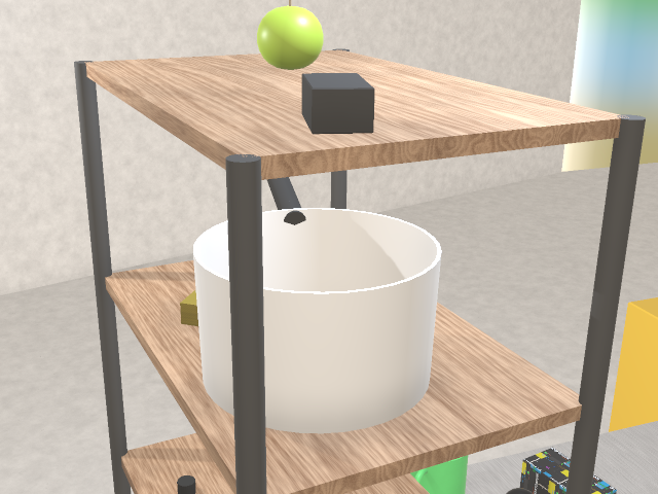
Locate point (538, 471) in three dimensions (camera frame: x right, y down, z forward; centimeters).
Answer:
(32.0, 34.4, 123.9)

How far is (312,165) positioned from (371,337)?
6.59 inches

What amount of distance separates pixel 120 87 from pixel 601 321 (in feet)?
1.431

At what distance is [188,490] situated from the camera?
89.4 cm

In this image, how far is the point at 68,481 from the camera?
8.799 feet

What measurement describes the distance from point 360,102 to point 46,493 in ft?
8.124

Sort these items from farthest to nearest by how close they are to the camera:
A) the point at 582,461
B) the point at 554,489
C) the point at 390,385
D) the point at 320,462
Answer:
the point at 554,489
the point at 582,461
the point at 390,385
the point at 320,462

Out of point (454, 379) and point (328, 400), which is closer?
point (328, 400)

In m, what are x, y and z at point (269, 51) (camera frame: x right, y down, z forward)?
(-0.055, -0.182, 0.755)

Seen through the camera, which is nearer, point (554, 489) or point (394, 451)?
point (394, 451)

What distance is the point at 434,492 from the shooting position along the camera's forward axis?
3.994 ft

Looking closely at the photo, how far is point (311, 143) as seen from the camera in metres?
0.484

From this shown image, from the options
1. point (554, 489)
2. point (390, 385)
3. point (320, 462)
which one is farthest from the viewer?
point (554, 489)

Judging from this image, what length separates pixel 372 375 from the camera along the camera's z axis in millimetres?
599

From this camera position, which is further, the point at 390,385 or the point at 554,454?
the point at 554,454

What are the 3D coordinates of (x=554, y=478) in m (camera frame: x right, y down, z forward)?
(0.340, 0.348, 1.220)

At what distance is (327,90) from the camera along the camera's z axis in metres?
0.499

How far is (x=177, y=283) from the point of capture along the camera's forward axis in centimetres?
87.5

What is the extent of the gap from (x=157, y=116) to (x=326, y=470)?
0.282 meters

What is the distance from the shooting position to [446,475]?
1207 millimetres

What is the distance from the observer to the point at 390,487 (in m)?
0.919

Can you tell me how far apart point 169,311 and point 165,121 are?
277 millimetres

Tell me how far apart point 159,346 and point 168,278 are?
0.163 m
